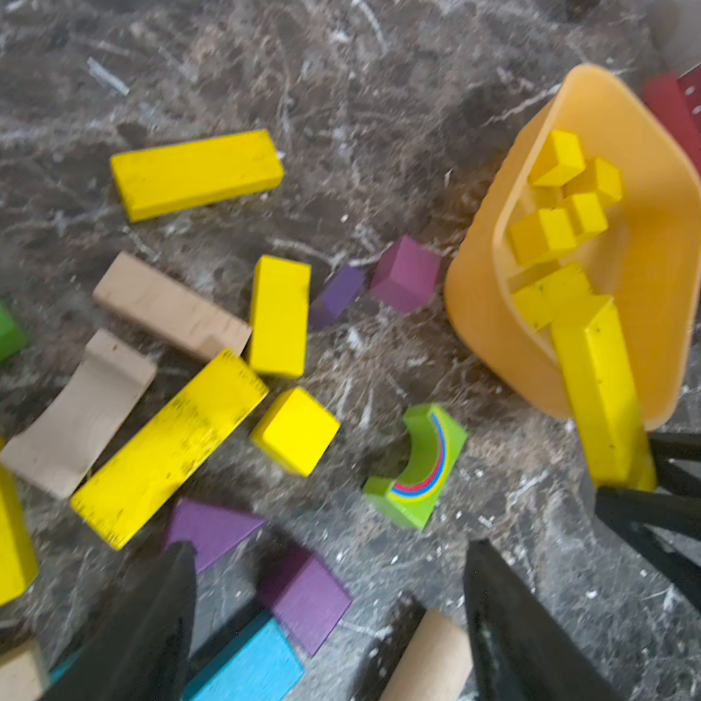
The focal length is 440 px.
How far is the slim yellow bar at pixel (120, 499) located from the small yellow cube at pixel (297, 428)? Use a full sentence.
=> The Euclidean distance from the slim yellow bar at pixel (120, 499) to the small yellow cube at pixel (297, 428) measures 82 millimetres.
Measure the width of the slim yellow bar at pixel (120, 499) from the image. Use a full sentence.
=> Width-wise, the slim yellow bar at pixel (120, 499) comes in at 30 millimetres.
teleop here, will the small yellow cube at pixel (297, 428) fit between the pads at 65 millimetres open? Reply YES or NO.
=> YES
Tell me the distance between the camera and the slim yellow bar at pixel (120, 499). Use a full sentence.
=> The camera sees the slim yellow bar at pixel (120, 499) at a depth of 188 millimetres.
